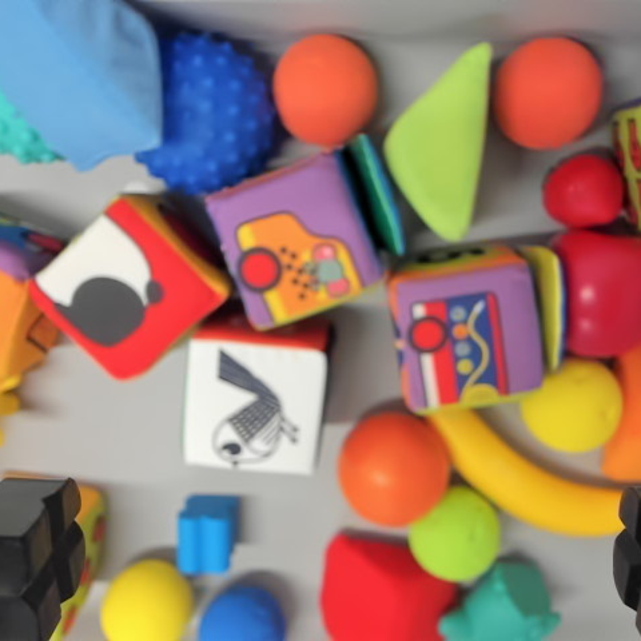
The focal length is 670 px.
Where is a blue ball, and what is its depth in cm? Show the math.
Position in the image: (219, 107)
Edge pixels: (196, 192), (229, 42)
Span in the image = √((229 − 196)² + (192 − 42)²) = 154 px
Actual span ≈ 8.2 cm
Distance = focal length × actual span / span in the image = 670 × 8.2 / 154 = 35.7 cm
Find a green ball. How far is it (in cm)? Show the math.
Position in the image: (453, 541)
Edge pixels: (426, 569), (491, 507)
Span in the image = √((491 − 426)² + (569 − 507)²) = 90 px
Actual span ≈ 5.9 cm
Distance = focal length × actual span / span in the image = 670 × 5.9 / 90 = 43.9 cm
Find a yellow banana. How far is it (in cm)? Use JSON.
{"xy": [554, 504], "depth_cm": 44.8}
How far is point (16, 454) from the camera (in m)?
0.484
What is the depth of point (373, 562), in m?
0.465
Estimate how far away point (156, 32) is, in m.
0.375
